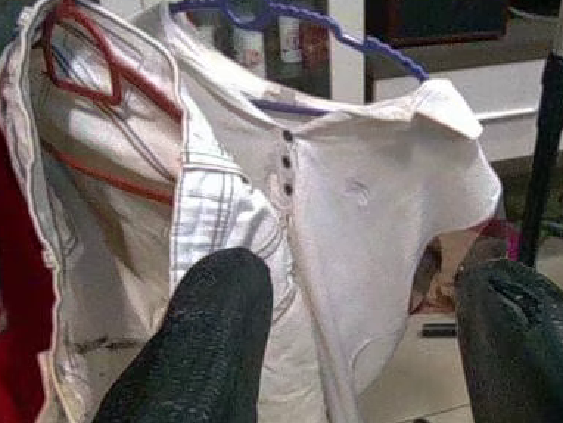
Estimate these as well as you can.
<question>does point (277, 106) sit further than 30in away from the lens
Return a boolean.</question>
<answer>False</answer>
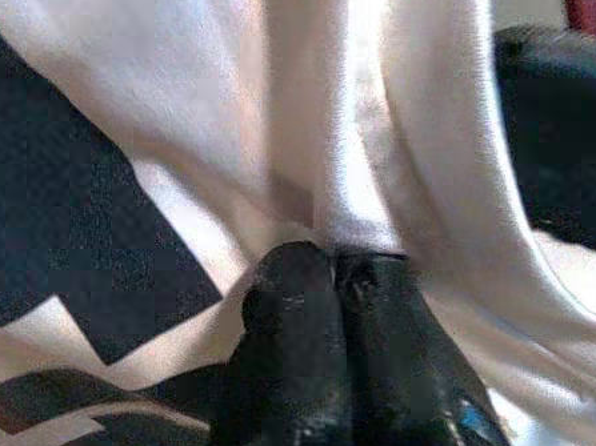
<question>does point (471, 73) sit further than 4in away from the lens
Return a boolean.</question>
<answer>False</answer>
